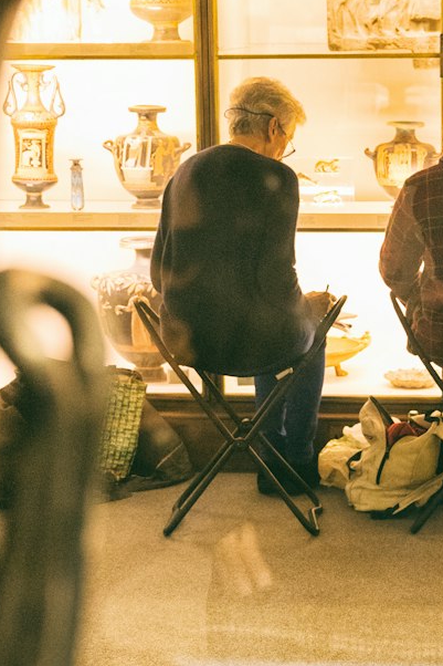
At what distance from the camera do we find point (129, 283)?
450 cm

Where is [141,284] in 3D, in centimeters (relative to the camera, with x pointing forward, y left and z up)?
(449, 27, 16)

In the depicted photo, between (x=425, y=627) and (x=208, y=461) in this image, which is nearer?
(x=425, y=627)

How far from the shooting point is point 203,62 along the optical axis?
4418 mm

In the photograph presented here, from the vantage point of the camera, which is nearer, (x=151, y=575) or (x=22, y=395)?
(x=22, y=395)

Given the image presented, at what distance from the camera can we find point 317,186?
4.67 metres

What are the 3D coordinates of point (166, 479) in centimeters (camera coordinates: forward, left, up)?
(423, 18, -48)

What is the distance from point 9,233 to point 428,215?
6.24 ft

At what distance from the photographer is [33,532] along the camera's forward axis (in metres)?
0.50

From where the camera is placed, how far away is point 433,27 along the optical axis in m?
4.40

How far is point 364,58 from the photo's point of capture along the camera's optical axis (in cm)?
459

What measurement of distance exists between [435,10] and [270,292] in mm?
1360

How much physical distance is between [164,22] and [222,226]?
51.7 inches

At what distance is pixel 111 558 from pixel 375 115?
2.07 meters

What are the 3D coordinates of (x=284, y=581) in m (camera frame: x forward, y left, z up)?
(3.19, -0.16, -0.61)

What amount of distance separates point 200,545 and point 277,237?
87 centimetres

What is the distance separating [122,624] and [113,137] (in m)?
2.32

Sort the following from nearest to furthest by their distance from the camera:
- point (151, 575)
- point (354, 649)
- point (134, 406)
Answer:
point (354, 649)
point (151, 575)
point (134, 406)

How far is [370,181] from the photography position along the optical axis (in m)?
4.76

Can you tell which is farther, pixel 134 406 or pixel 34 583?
pixel 134 406

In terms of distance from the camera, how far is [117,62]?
4852 mm

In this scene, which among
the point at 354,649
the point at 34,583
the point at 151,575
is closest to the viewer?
the point at 34,583

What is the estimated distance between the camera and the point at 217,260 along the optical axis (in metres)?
3.56
